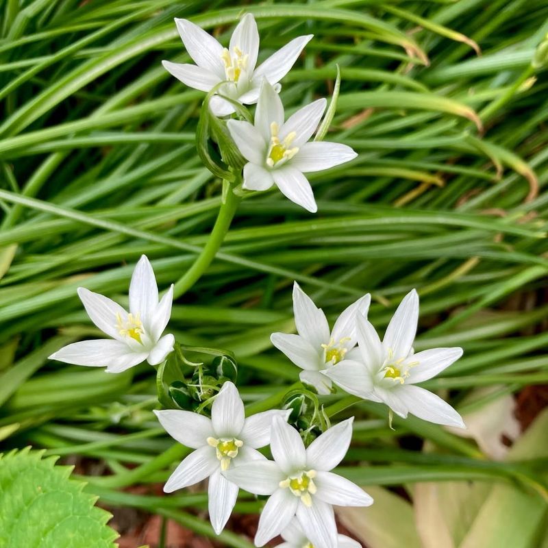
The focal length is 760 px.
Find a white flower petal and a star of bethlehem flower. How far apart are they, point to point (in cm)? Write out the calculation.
White flower petal: pixel (100, 355), depth ≈ 20.7 cm
Star of bethlehem flower: pixel (217, 447), depth ≈ 20.0 cm
Difference in the image plane ≈ 4.0 cm
Depth difference = 20.7 − 20.0 = 0.7 cm
Total distance = √(difference in the image plane² + depth difference²) = √(4.0² + 0.7²) = 4.1 cm
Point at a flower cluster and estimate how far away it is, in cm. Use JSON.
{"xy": [270, 125], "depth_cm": 19.1}
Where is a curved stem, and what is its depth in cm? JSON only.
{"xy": [210, 245], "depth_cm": 21.5}
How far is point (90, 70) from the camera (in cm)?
26.9
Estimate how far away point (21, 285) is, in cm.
26.8
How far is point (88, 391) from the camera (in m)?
0.270
